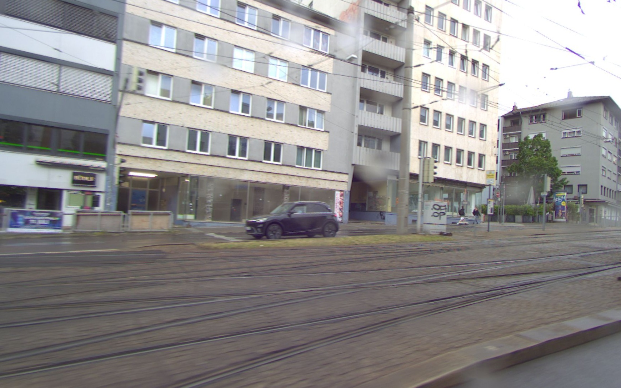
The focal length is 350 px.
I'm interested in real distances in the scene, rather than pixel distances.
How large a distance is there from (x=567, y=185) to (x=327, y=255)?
57.2 metres

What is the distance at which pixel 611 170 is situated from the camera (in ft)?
185

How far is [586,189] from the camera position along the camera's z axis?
4968cm

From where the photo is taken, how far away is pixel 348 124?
2659 centimetres

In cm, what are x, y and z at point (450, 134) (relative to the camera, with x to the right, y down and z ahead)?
(1246, -504, 3114)

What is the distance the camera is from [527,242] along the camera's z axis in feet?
40.5

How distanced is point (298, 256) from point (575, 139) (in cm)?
5850

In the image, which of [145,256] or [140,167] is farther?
[140,167]

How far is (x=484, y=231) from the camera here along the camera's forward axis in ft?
53.6

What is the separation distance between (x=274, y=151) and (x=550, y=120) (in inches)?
1974

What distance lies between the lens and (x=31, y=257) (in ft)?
26.9

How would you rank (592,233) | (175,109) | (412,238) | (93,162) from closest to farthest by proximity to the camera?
1. (412,238)
2. (592,233)
3. (93,162)
4. (175,109)

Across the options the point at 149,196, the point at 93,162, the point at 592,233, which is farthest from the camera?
the point at 149,196

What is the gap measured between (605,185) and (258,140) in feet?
191

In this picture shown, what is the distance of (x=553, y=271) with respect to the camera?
728 centimetres

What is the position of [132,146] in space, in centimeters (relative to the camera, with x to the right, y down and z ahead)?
(-978, -248, 1945)

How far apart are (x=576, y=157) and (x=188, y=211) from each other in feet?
181

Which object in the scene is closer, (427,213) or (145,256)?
(145,256)

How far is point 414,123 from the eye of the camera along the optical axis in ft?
95.4

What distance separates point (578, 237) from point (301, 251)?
41.0ft

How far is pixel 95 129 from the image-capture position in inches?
741

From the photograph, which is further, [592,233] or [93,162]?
[93,162]

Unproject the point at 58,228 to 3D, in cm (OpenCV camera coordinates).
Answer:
(-1097, 144, 1543)
